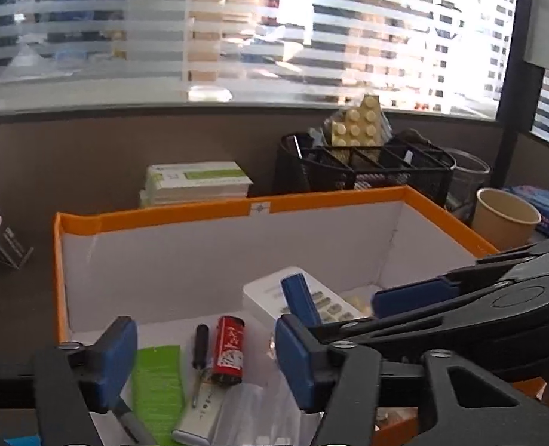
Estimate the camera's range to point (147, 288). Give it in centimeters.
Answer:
About 31.6 cm from the camera.
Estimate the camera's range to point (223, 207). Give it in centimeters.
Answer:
About 31.1 cm from the camera.
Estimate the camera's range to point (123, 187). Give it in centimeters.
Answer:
About 43.8 cm from the camera.
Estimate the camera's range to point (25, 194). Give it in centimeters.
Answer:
About 39.5 cm from the camera.
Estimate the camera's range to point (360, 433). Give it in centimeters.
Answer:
About 6.7 cm from the camera.
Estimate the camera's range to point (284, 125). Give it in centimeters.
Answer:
About 48.5 cm from the camera.
